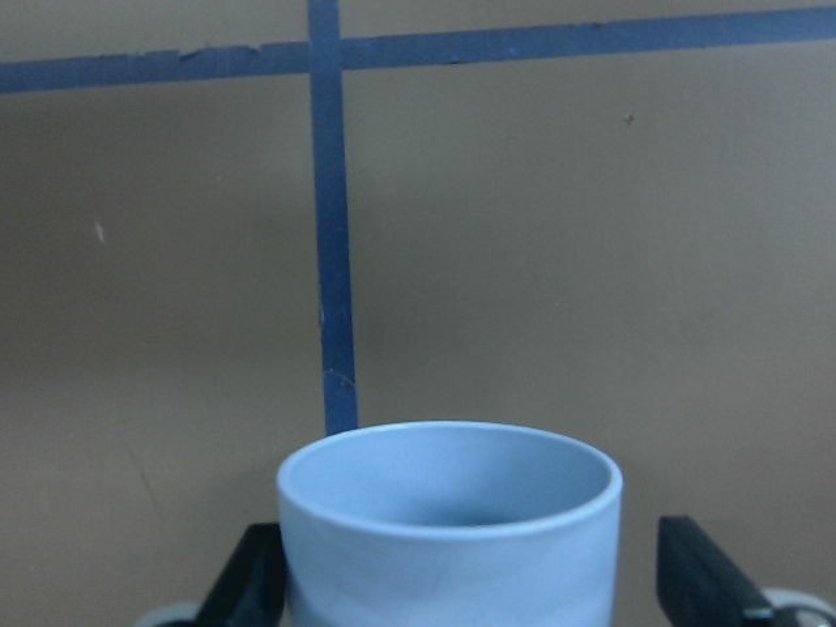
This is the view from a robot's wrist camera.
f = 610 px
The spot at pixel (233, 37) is 0.0 cm above the table.
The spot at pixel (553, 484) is 2.2 cm above the table.
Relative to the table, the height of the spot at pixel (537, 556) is 6.6 cm.
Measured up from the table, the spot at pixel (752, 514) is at 0.0 cm.
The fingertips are 2.7 cm off the table.
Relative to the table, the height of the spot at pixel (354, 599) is 6.9 cm.
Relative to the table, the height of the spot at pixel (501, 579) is 7.1 cm.
